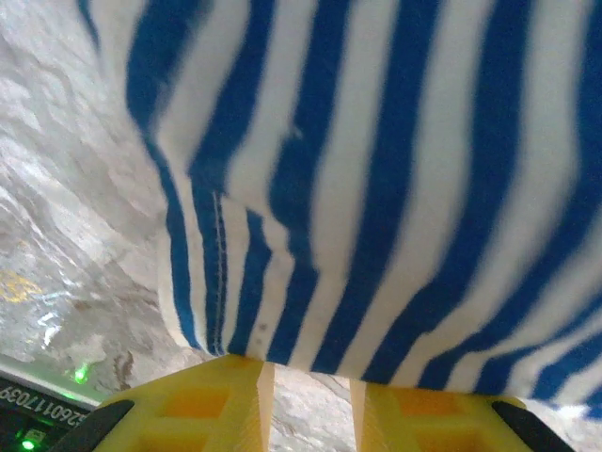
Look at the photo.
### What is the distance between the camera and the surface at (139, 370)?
14.3cm

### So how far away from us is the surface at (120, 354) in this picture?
13.8cm

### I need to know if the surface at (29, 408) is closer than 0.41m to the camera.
Yes

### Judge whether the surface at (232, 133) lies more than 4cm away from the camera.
Yes

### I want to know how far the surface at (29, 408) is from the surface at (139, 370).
7.9cm

